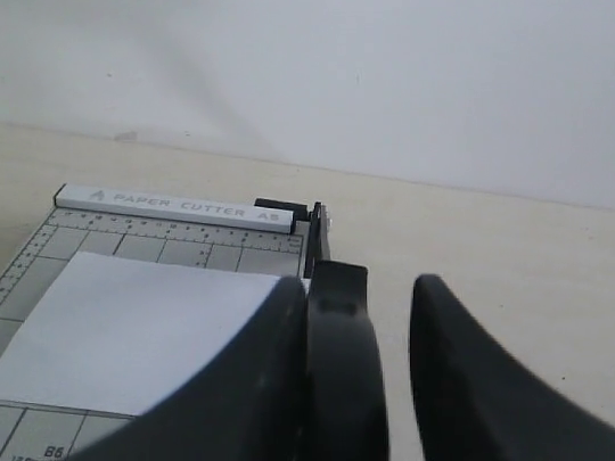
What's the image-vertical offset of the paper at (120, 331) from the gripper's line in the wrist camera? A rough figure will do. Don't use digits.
down twelve centimetres
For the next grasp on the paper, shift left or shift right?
left
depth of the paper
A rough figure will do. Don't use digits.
thirty-one centimetres
